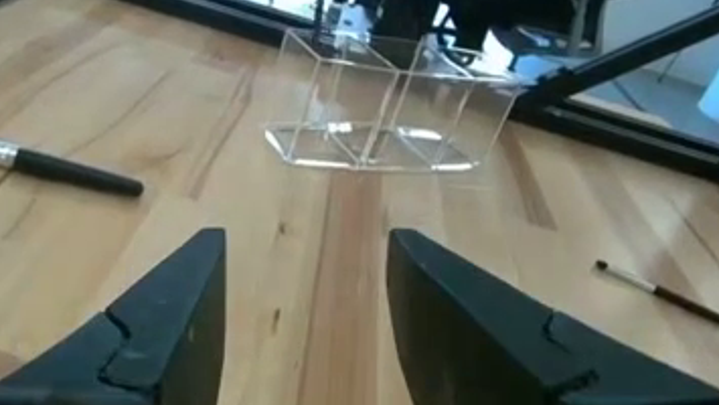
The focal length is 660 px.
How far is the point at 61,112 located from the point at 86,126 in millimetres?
23

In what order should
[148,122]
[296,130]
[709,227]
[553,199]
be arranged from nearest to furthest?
[148,122], [296,130], [553,199], [709,227]

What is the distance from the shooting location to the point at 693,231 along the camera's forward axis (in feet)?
1.932

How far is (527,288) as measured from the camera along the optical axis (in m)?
0.422

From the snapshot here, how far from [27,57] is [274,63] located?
23.2 cm

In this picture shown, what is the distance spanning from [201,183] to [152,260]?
8.6 centimetres

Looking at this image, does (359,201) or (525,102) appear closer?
(359,201)

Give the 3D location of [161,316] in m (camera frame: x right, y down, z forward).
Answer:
(-0.022, 0.013, 0.072)

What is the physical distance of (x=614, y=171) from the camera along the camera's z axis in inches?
25.94

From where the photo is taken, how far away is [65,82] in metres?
0.450

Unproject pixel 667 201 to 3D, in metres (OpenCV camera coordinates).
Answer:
(0.267, -0.003, 0.631)

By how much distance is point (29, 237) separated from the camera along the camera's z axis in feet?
0.991

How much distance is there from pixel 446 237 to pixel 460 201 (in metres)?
0.061

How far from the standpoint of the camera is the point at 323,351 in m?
0.312

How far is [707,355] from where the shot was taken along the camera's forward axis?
1.400ft

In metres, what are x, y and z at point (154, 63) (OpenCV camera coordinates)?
(-0.172, -0.116, 0.528)

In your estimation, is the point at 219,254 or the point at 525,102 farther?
the point at 525,102

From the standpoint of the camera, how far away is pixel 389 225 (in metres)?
0.432

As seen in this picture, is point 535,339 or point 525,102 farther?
point 525,102

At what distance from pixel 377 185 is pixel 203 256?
1.260 feet

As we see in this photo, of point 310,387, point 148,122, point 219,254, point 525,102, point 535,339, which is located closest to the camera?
point 535,339

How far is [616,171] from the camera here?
65.9cm

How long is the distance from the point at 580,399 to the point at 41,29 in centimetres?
55.9
